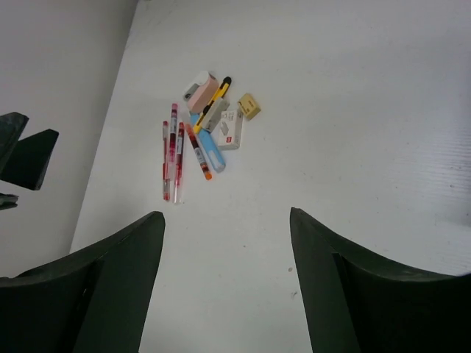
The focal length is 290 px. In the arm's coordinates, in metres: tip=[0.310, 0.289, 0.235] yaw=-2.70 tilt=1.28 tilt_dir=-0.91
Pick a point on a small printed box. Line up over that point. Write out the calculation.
Small printed box: at (231, 118)
Where the gripper would land: (348, 247)
Offset right in the picture ≈ -0.134 m
Offset up in the picture ≈ 0.191 m
Picture right, in the arm's axes = (cos(yaw), sin(yaw)) = (cos(-2.70), sin(-2.70)) = (-0.904, -0.427)
Picture up, in the arm's axes = (-sin(yaw), cos(yaw)) = (0.427, -0.904)
Move = offset right · picture right + offset up · picture up = -0.134 · (-0.904, -0.427) + 0.191 · (0.427, -0.904) = (0.203, -0.115) m
New position = tip + move = (0.310, 0.289) + (0.203, -0.115) = (0.513, 0.174) m
Distance to move = √(0.203² + (-0.115)²) = 0.233 m
Lined up before moving (within 0.02 m)? 0.233 ≥ 0.02, so no
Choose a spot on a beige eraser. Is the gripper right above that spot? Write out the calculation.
Beige eraser: at (249, 107)
Where the gripper would land: (348, 247)
Offset right in the picture ≈ -0.105 m
Offset up in the picture ≈ 0.199 m
Picture right, in the arm's axes = (cos(yaw), sin(yaw)) = (cos(-2.70), sin(-2.70)) = (-0.904, -0.427)
Picture up, in the arm's axes = (-sin(yaw), cos(yaw)) = (0.427, -0.904)
Move = offset right · picture right + offset up · picture up = -0.105 · (-0.904, -0.427) + 0.199 · (0.427, -0.904) = (0.180, -0.135) m
New position = tip + move = (0.310, 0.289) + (0.180, -0.135) = (0.490, 0.154) m
Distance to move = √(0.180² + (-0.135)²) = 0.225 m
Lined up (within 0.02 m)? 0.225 ≥ 0.02, so no
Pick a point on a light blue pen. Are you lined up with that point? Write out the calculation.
Light blue pen: at (210, 147)
Where the gripper would land: (348, 247)
Offset right in the picture ≈ -0.181 m
Offset up in the picture ≈ 0.160 m
Picture right, in the arm's axes = (cos(yaw), sin(yaw)) = (cos(-2.70), sin(-2.70)) = (-0.904, -0.427)
Picture up, in the arm's axes = (-sin(yaw), cos(yaw)) = (0.427, -0.904)
Move = offset right · picture right + offset up · picture up = -0.181 · (-0.904, -0.427) + 0.160 · (0.427, -0.904) = (0.232, -0.067) m
New position = tip + move = (0.310, 0.289) + (0.232, -0.067) = (0.542, 0.222) m
Distance to move = √(0.232² + (-0.067)²) = 0.241 m
Lined up (within 0.02 m)? 0.241 ≥ 0.02, so no
